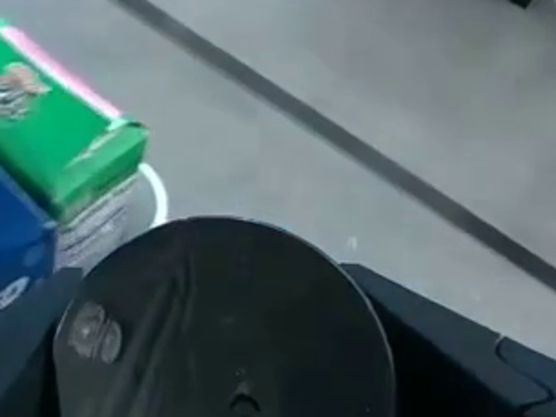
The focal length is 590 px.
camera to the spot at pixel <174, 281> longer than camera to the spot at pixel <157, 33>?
nope

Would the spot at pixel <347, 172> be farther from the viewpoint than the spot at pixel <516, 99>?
nope

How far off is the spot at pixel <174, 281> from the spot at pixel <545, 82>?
225 cm

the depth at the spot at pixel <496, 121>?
191 cm

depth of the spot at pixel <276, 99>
167 cm

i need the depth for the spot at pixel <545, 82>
211 cm

